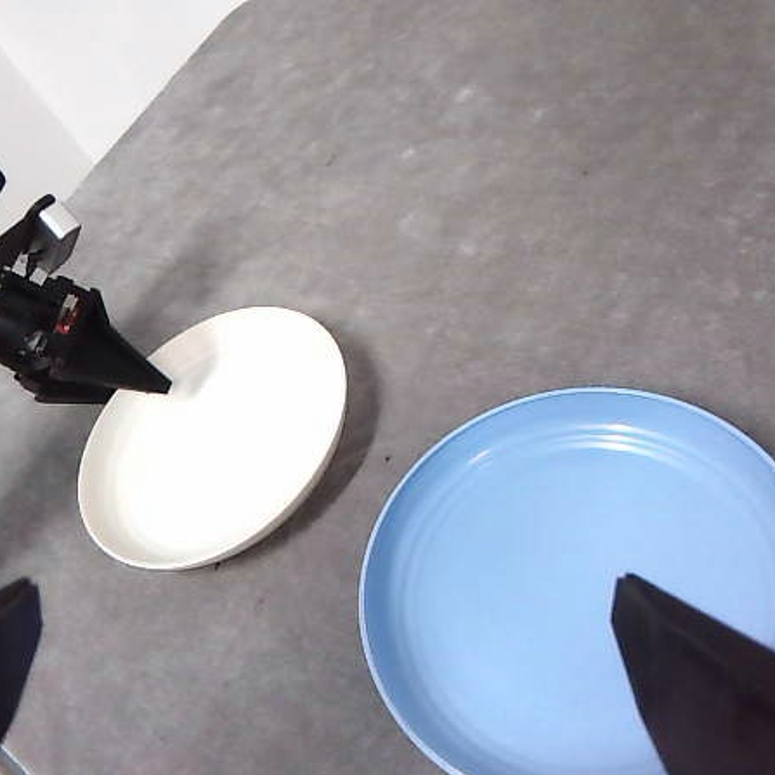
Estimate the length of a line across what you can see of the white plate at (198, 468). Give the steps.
Physical size: about 19.3 cm
Edges: (109, 552), (323, 328)
Size in the image = sqrt((323 - 109)^2 + (552 - 328)^2) = 310 px
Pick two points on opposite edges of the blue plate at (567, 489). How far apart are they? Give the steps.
Physical size: about 19.8 cm
Edges: (421, 749), (746, 437)
Size in the image = sqrt((746 - 421)^2 + (749 - 437)^2) = 451 px
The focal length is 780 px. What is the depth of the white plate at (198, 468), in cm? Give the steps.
Distance = focal length * physical size / size in the image = 780 * 19.3 / 310 = 48.6 cm
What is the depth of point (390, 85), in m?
0.692
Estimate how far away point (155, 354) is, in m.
0.579
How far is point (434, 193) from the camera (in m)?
0.579
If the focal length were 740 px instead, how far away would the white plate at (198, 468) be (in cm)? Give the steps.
Distance = focal length * physical size / size in the image = 740 * 19.3 / 310 = 46.1 cm
